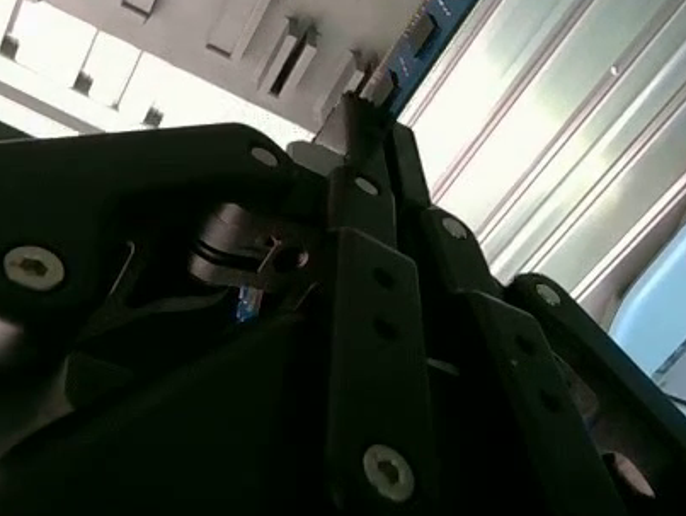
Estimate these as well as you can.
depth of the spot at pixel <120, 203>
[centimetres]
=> Around 8.7 centimetres.
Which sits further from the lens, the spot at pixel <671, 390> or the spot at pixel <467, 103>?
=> Looks like the spot at pixel <671, 390>.
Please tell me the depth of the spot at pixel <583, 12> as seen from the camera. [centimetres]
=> Maybe 32.8 centimetres.
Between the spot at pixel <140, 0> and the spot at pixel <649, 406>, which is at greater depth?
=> The spot at pixel <140, 0> is further.
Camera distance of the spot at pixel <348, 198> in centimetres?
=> The depth is 11.4 centimetres.
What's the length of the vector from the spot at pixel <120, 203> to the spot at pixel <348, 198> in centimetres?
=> Around 4.1 centimetres.
